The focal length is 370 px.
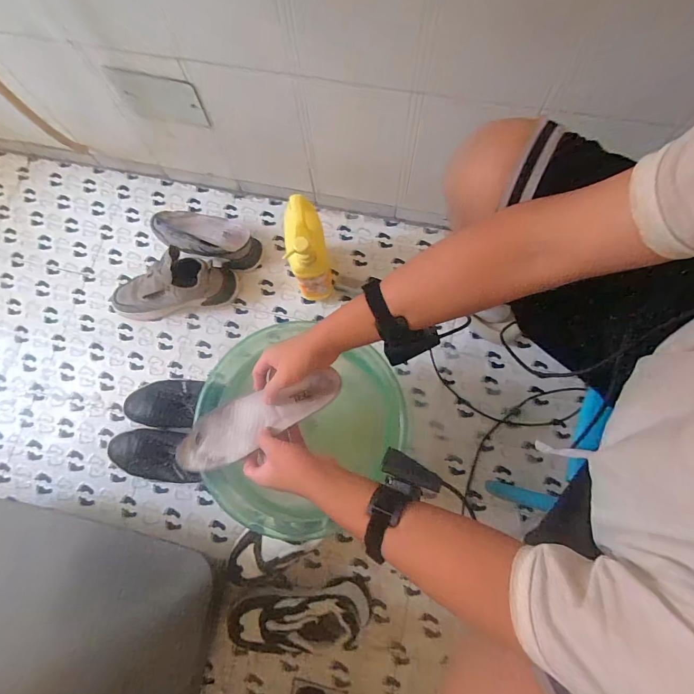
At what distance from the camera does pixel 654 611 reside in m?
0.23

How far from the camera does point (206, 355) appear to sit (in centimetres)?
85.1

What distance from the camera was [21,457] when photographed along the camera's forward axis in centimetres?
81.7

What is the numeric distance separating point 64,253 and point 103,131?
12.22 inches

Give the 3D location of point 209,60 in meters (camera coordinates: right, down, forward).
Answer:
(-0.230, -0.479, 0.618)

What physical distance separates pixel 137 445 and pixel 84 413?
0.628ft

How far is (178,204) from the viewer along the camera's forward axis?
3.140ft

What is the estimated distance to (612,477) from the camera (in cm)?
31.1

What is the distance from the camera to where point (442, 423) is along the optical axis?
0.80 meters

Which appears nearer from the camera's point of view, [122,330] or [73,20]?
[73,20]

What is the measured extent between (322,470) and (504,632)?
0.736 feet

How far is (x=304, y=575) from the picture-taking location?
28.89 inches

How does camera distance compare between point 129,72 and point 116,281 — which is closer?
point 129,72

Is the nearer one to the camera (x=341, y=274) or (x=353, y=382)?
(x=353, y=382)

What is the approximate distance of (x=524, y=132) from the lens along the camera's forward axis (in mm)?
359

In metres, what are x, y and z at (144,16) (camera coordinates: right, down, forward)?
(-0.313, -0.514, 0.574)

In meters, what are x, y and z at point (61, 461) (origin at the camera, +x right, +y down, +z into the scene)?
(-0.623, 0.250, 0.810)

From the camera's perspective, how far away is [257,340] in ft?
2.02

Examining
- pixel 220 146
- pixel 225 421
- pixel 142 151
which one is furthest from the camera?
pixel 142 151

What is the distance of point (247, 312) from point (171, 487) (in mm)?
414

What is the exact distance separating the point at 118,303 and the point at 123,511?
44.9cm

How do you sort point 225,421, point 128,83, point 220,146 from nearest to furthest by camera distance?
point 225,421
point 128,83
point 220,146

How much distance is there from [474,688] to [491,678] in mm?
17
